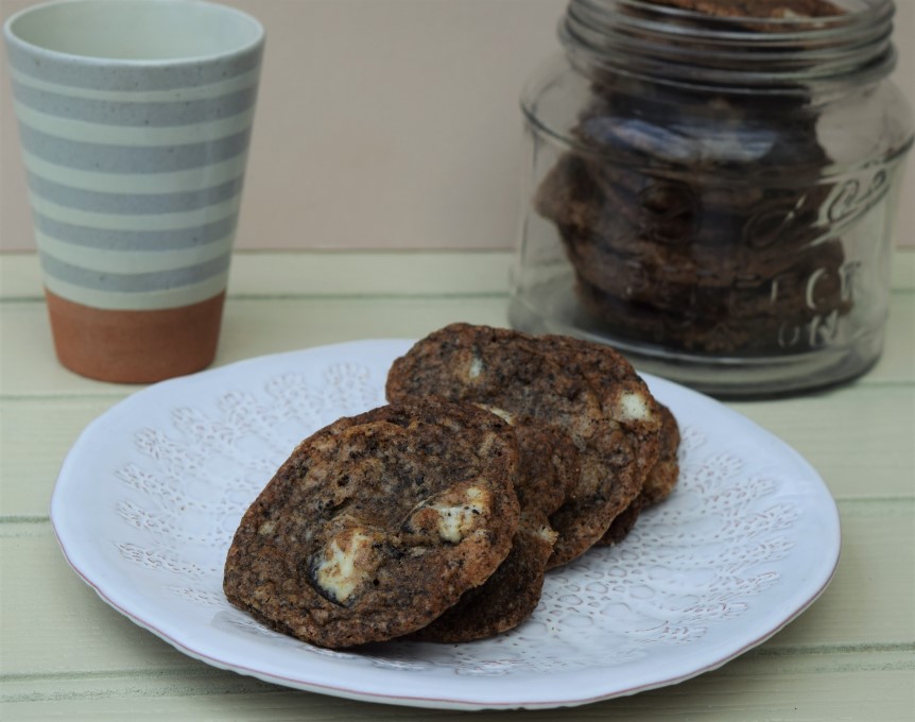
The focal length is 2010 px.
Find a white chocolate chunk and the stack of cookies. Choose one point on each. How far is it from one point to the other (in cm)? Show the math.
White chocolate chunk: at (344, 564), depth ≈ 52.8 cm
Stack of cookies: at (453, 493), depth ≈ 53.4 cm
Offset across the image ≈ 3.4 cm
Depth offset = 53.4 − 52.8 = 0.6 cm
Distance = √(offset across the image² + depth offset²) = √(3.4² + 0.6²) = 3.5 cm
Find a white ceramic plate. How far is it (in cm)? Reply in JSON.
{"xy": [582, 616], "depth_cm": 56.4}
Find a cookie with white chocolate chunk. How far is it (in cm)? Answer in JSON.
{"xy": [378, 523], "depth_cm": 53.9}
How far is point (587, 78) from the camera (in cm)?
73.4
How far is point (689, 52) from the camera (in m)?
0.681
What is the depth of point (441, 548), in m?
0.525
